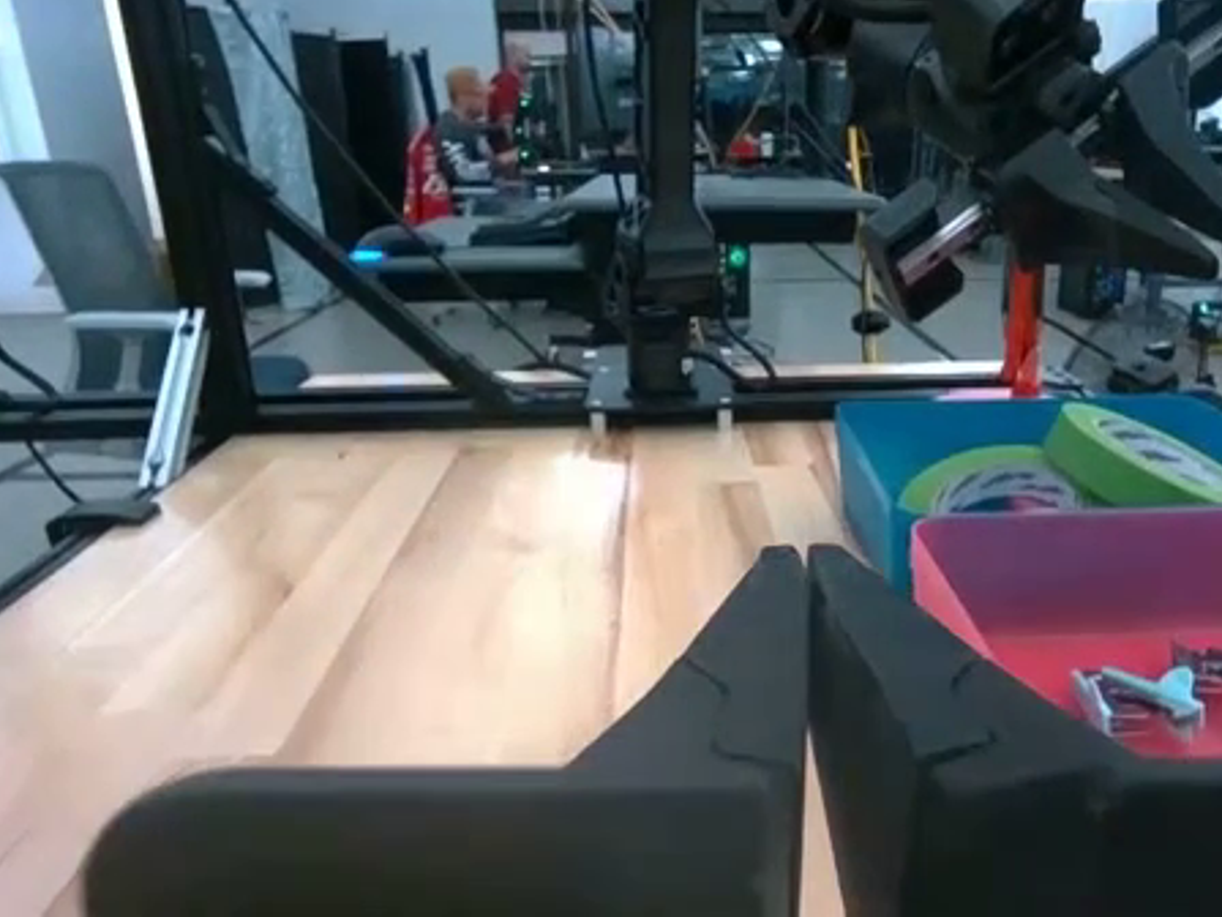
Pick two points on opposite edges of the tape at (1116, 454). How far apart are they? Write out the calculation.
Physical size: about 9.5 cm
Edges: (1050, 430), (1217, 504)
Size in pixels = sqrt((1217 - 1050)^2 + (504 - 430)^2) = 183 px
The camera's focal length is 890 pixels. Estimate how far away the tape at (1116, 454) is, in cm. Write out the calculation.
Distance = focal length * physical size / size in pixels = 890 * 9.5 / 183 = 46.2 cm
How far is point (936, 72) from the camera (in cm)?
36.2
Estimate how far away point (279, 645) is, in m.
0.443
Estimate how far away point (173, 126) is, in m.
0.650
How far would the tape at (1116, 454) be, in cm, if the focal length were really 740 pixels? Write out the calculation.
Distance = focal length * physical size / size in pixels = 740 * 9.5 / 183 = 38.4 cm
